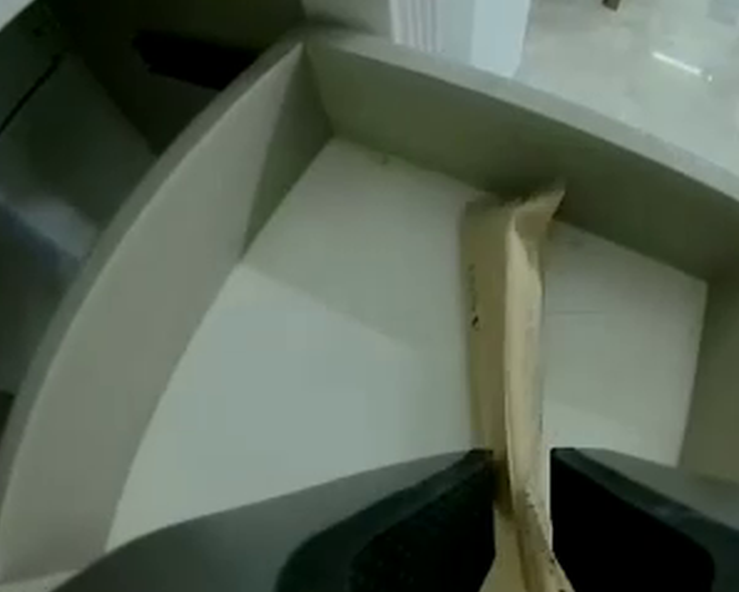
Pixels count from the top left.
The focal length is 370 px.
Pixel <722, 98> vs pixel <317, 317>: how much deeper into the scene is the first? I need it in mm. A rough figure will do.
~551 mm
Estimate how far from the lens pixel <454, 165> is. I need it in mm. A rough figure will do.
~163 mm
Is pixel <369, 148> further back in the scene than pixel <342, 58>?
yes
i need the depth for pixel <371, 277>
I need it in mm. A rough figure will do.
~166 mm
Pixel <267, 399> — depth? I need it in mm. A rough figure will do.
~160 mm
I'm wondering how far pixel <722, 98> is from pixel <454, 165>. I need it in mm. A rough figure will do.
~1291 mm
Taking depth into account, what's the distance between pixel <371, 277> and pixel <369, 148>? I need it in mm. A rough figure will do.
~68 mm
